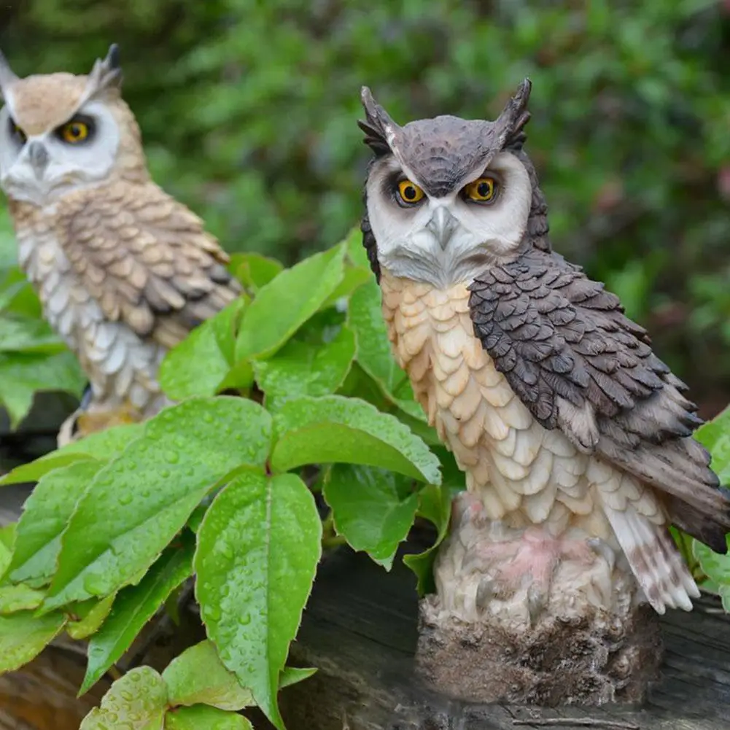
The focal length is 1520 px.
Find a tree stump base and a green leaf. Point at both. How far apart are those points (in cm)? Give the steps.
Tree stump base: at (541, 658), depth ≈ 48.9 cm
Green leaf: at (155, 493), depth ≈ 52.1 cm
Offset across the image ≈ 13.8 cm
Depth offset = 52.1 - 48.9 = 3.2 cm
Distance = √(offset across the image² + depth offset²) = √(13.8² + 3.2²) = 14.2 cm
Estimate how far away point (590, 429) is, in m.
0.465
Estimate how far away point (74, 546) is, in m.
0.514
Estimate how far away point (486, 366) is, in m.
0.481
